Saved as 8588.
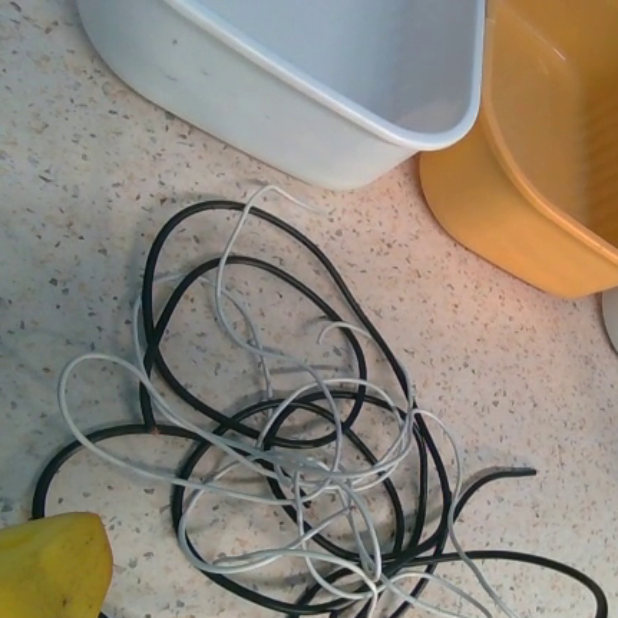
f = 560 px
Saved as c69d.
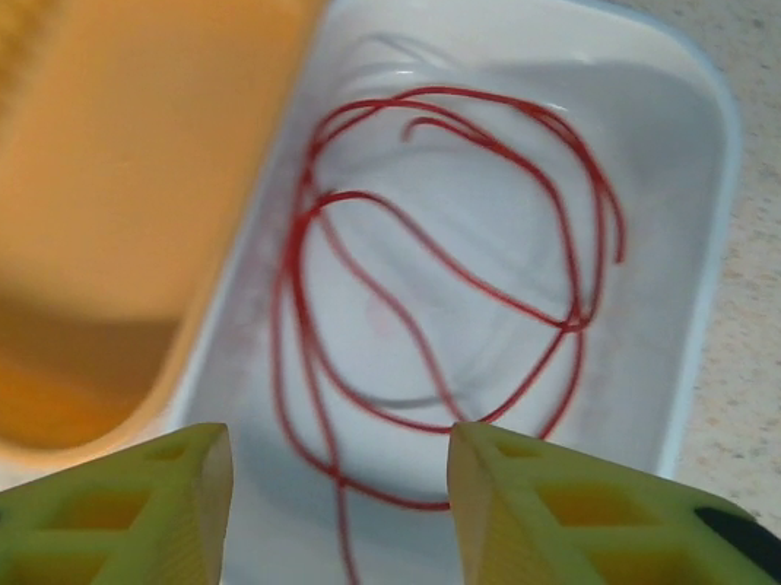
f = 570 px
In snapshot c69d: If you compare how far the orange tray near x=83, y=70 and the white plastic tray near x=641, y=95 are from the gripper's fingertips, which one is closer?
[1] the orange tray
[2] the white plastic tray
2
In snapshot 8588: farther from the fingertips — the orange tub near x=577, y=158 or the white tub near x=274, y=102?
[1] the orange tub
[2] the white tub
1
